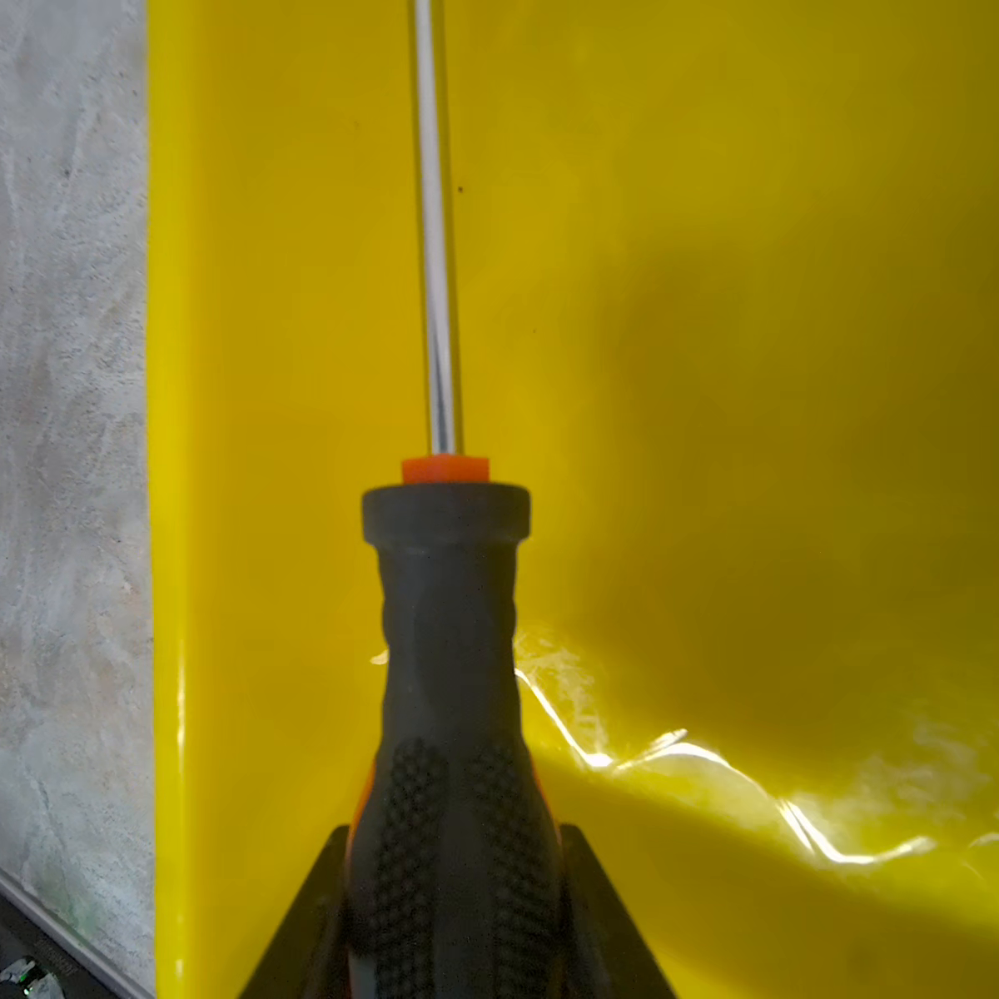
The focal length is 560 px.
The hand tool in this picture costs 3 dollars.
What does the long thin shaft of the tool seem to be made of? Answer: Metal
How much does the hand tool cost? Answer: 3 dollars
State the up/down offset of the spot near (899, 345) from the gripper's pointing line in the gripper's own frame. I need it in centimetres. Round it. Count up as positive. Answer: 7
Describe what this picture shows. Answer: A screwdriver with a dark grey and orange handle is between two dark gripper fingers over a glossy yellow surface, with a mottled grey surface at the left.
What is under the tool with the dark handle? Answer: A glossy yellow sheet-like item is under the tool.
